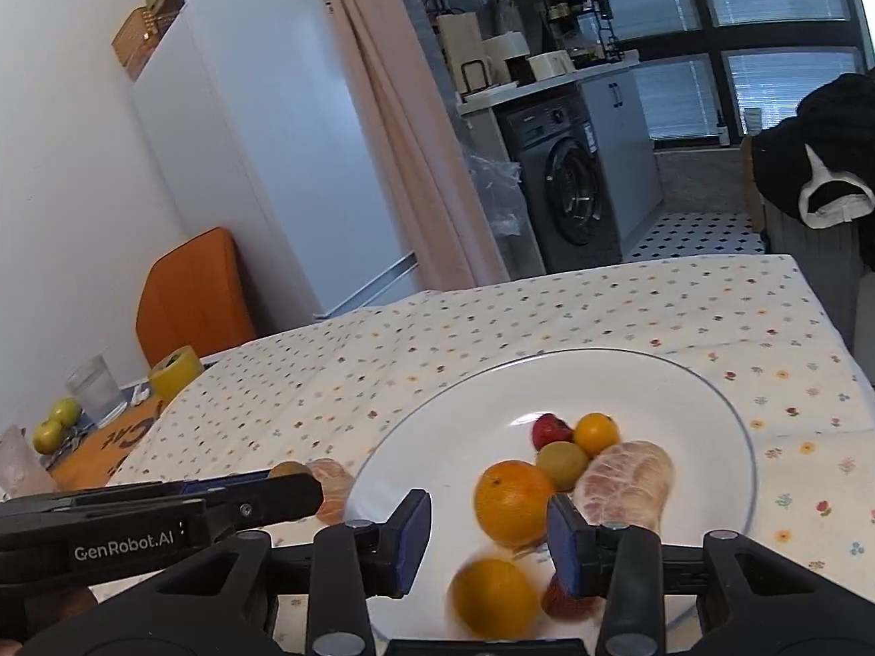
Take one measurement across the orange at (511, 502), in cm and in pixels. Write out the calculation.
Real size ≈ 4.1 cm
Opposite edges: (502, 544), (521, 460)
Size in the image = sqrt((521 - 502)^2 + (544 - 460)^2) = 86 px
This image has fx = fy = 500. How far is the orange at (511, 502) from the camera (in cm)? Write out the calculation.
Distance from the camera = focal length * real size / size in the image = 500 * 4.1 / 86 = 23.8 cm
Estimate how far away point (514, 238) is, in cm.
158.9
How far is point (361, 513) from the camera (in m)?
0.25
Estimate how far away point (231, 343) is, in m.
1.08
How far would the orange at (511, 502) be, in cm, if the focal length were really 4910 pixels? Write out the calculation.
Distance from the camera = focal length * real size / size in the image = 4910 * 4.1 / 86 = 234.1 cm
